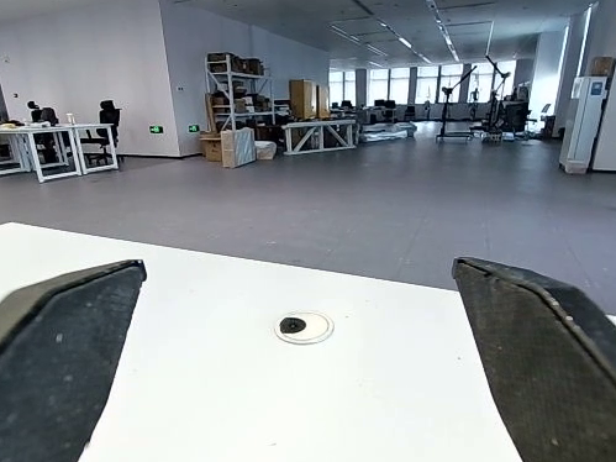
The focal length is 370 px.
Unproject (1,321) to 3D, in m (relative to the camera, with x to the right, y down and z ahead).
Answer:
(-0.050, 0.015, 0.059)

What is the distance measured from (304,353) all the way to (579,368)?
0.939 ft

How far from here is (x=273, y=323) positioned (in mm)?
372

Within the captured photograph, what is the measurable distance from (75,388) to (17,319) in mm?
18

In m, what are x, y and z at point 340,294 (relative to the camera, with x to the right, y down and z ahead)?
(0.037, 0.073, 0.425)

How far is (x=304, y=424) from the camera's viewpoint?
0.840ft

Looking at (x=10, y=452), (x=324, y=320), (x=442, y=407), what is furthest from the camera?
(x=324, y=320)

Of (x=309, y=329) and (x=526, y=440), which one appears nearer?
(x=526, y=440)

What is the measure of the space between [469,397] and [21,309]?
0.302m

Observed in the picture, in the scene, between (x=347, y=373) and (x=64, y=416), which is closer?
(x=64, y=416)

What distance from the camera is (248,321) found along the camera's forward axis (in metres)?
0.374

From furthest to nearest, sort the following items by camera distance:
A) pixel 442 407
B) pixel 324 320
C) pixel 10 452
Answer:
pixel 324 320 > pixel 442 407 > pixel 10 452

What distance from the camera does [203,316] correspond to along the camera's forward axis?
380mm

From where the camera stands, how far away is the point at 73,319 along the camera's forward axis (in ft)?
0.226

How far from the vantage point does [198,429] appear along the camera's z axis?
0.249 meters

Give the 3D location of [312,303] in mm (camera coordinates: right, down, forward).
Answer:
(6, 79, 408)

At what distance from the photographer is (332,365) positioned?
0.316m

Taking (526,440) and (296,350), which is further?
(296,350)

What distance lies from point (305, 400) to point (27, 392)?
0.802 feet

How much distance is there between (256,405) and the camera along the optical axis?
0.886ft

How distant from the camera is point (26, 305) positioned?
0.203 ft

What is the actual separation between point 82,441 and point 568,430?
3.43 inches

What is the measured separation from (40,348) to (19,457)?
0.017 metres
